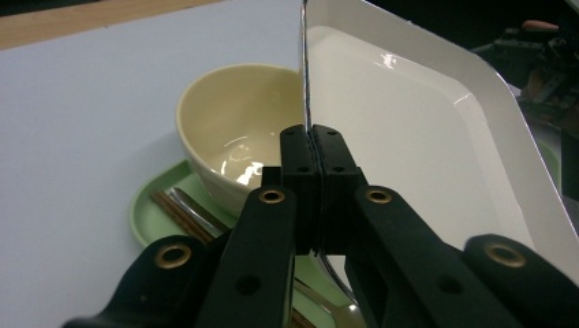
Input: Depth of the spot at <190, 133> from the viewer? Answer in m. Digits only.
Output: 0.186
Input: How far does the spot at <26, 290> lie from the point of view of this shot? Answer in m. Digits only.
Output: 0.153
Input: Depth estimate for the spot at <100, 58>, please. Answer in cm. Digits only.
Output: 29.5
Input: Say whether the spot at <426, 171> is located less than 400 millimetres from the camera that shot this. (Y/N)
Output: Y
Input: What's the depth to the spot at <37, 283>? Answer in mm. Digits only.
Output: 156
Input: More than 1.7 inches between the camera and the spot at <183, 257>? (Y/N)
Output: Y
